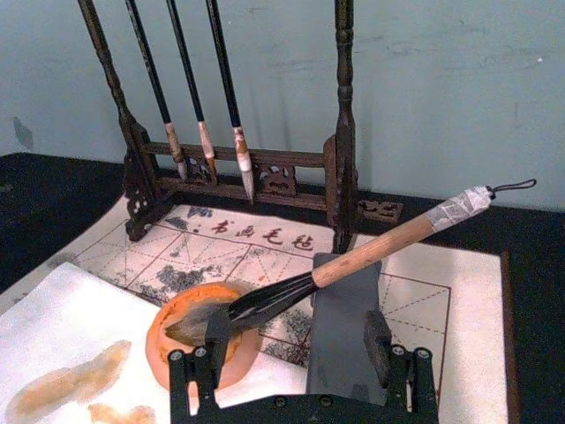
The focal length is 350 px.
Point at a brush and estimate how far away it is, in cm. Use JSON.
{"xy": [177, 155], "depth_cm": 37.0}
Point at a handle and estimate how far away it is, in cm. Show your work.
Position in the image: (473, 200)
Edges: (314, 280), (490, 192)
Size in pixels = sqrt((490 - 314)^2 + (280 - 192)^2) = 197 px
Real size ≈ 11.5 cm
Depth = focal length * real size / size in pixels = 350 * 11.5 / 197 = 20.4 cm
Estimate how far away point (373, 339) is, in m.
0.148
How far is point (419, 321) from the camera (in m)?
0.282
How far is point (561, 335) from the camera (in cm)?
25.8
